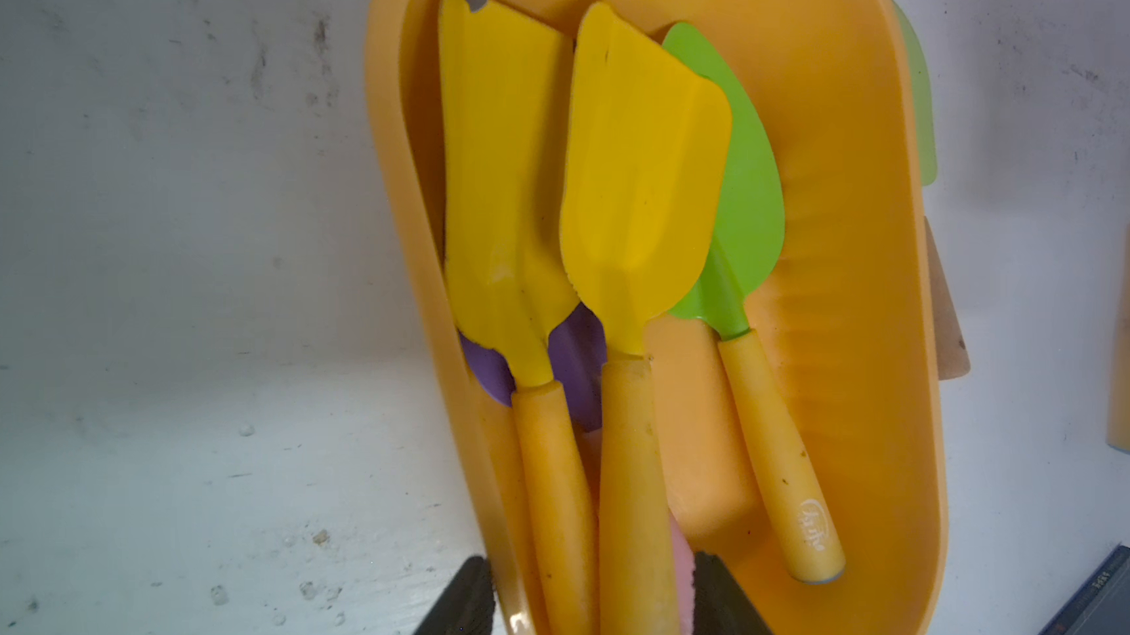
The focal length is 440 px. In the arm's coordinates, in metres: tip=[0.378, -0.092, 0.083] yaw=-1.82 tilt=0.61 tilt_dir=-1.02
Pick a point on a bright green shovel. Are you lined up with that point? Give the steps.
Bright green shovel: pixel (749, 230)
Going straight down, the gripper lands at: (548, 509)
Error right in the image ≈ 0.096 m
Error up in the image ≈ 0.084 m
Image right, in the arm's axes = (cos(yaw), sin(yaw)) = (cos(-1.82), sin(-1.82)) = (-0.247, -0.969)
Image up, in the arm's axes = (-sin(yaw), cos(yaw)) = (0.969, -0.247)
Move = error right * image right + error up * image up = 0.096 * (-0.247, -0.969) + 0.084 * (0.969, -0.247) = (0.058, -0.114) m
Target = tip + move = (0.378, -0.092) + (0.058, -0.114) = (0.436, -0.206) m
Length of the move = sqrt(0.058^2 + (-0.114)^2) = 0.128 m
Lined up (within 0.02 m)? 0.128 >= 0.02, so no
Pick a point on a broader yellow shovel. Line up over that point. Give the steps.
Broader yellow shovel: pixel (648, 129)
Going straight down, the gripper lands at: (548, 509)
Error right in the image ≈ 0.034 m
Error up in the image ≈ 0.107 m
Image right, in the arm's axes = (cos(yaw), sin(yaw)) = (cos(-1.82), sin(-1.82)) = (-0.247, -0.969)
Image up, in the arm's axes = (-sin(yaw), cos(yaw)) = (0.969, -0.247)
Move = error right * image right + error up * image up = 0.034 * (-0.247, -0.969) + 0.107 * (0.969, -0.247) = (0.095, -0.059) m
Target = tip + move = (0.378, -0.092) + (0.095, -0.059) = (0.473, -0.151) m
Length of the move = sqrt(0.095^2 + (-0.059)^2) = 0.112 m
Already lined up (within 0.02 m)? 0.112 >= 0.02, so no
